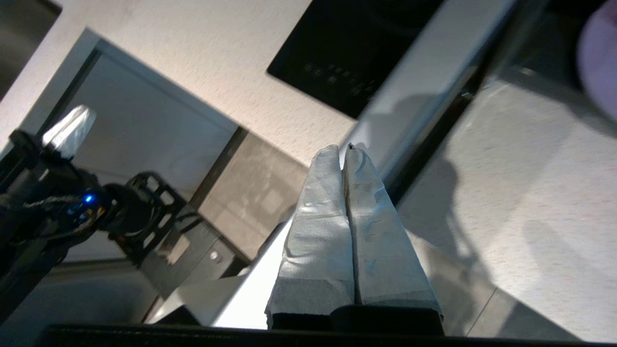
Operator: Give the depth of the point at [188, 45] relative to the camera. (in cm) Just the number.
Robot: 61.6
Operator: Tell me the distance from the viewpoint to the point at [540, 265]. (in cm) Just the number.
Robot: 38.6
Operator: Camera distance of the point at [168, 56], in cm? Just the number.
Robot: 62.7
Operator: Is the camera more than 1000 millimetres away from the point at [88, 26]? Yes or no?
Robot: No.
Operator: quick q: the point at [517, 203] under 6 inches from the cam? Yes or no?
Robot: No.
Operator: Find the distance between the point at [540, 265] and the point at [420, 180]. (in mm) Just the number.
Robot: 180
